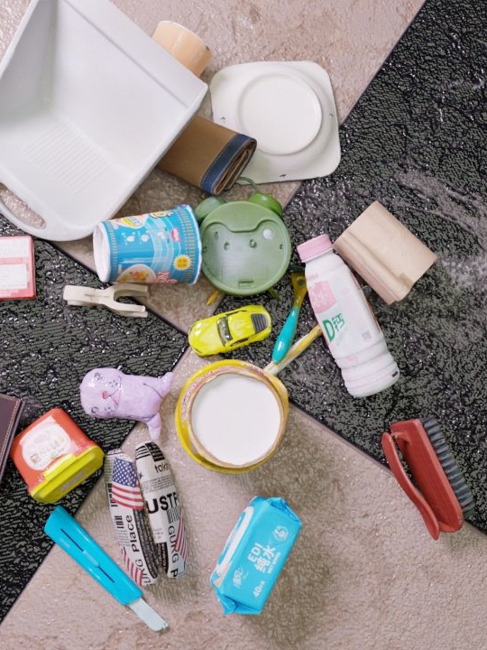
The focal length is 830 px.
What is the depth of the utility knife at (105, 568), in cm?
96.8
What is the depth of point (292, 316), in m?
1.015
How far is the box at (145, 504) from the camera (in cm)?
96.6
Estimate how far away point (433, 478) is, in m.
0.971
